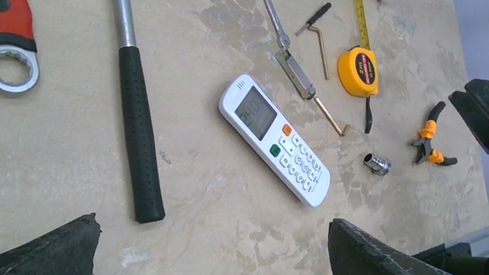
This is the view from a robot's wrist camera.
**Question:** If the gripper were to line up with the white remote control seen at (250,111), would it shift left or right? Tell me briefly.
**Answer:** To grasp the white remote control seen at (250,111), the jaws have to slide right.

